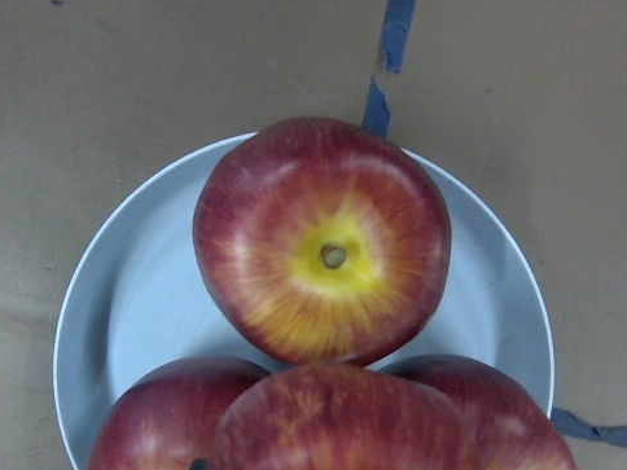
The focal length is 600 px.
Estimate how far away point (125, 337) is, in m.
0.238
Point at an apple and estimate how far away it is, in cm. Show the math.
Position in the image: (321, 224)
Opposite edges: (193, 238), (449, 243)
Apparent size = √((449 - 193)² + (243 - 238)²) = 256 px
Actual size ≈ 7.4 cm
Distance = focal length · actual size / apparent size = 600 · 7.4 / 256 = 17.3 cm
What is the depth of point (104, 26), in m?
0.229
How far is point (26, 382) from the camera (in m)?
0.247
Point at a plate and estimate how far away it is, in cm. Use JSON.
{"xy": [140, 310], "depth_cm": 23.7}
